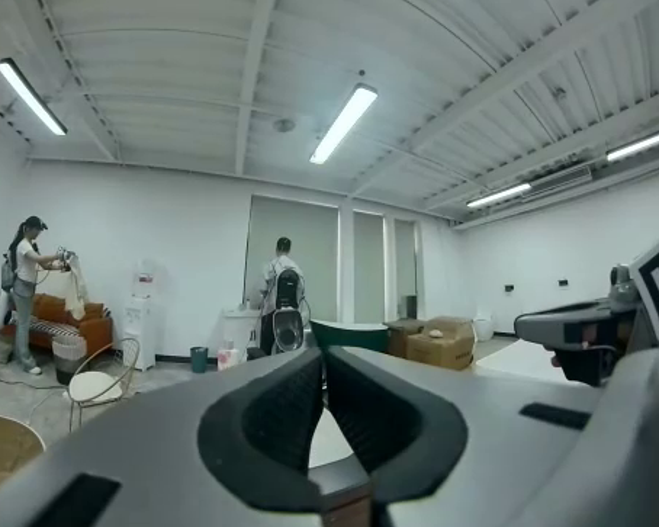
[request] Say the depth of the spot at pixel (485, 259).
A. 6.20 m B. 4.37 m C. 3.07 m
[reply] B
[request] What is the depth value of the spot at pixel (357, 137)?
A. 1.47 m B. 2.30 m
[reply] B
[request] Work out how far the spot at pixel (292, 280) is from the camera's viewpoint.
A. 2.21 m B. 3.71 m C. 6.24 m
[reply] A
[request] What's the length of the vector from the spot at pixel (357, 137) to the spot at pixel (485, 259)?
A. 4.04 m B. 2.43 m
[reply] A
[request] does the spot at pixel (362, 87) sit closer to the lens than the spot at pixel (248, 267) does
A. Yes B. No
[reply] A
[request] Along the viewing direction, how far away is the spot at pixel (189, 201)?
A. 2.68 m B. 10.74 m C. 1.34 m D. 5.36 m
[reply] A
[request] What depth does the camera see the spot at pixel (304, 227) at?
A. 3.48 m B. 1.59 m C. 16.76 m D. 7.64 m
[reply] A
